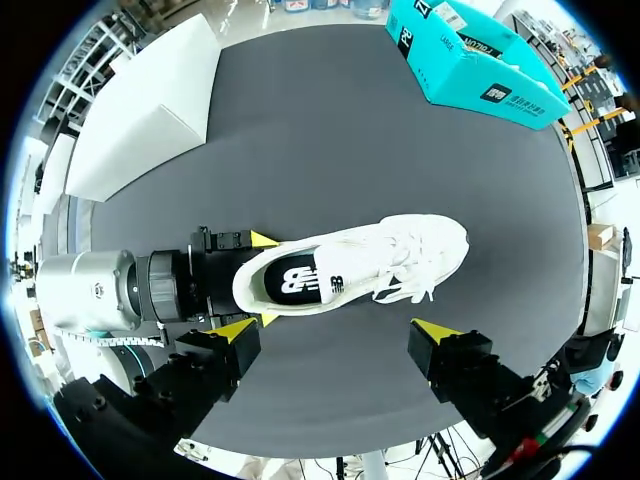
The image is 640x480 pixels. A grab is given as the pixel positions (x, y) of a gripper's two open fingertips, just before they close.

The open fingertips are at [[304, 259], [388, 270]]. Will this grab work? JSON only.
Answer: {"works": false, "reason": "slips"}

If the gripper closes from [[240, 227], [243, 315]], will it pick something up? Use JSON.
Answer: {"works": false, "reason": "slips"}

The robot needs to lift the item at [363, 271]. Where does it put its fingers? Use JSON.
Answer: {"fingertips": [[352, 305], [362, 220]]}

